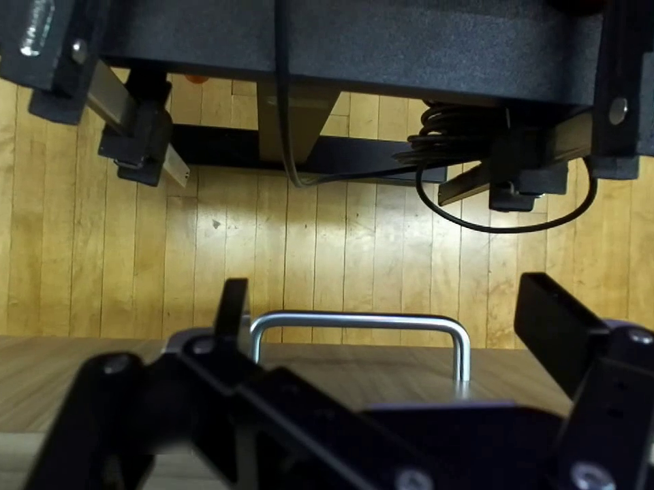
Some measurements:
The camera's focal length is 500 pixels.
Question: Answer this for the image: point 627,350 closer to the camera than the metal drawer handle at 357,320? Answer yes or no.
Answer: Yes

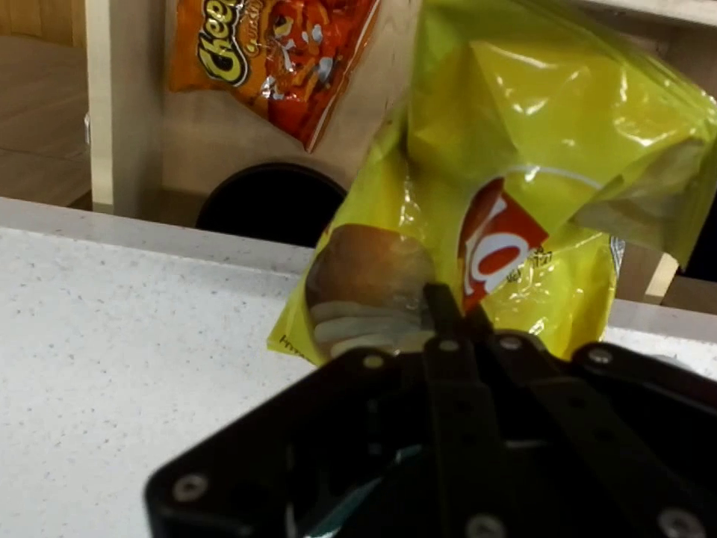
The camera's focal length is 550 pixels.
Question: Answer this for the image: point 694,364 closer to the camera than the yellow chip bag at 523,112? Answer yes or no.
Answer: No

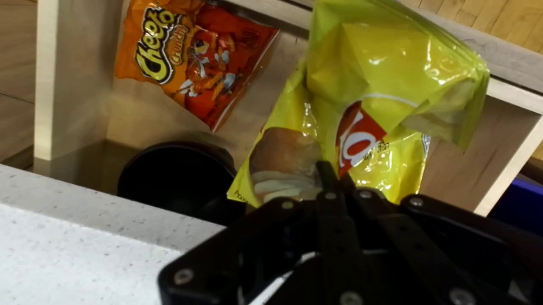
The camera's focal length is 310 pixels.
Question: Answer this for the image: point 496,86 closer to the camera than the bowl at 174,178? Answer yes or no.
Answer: Yes

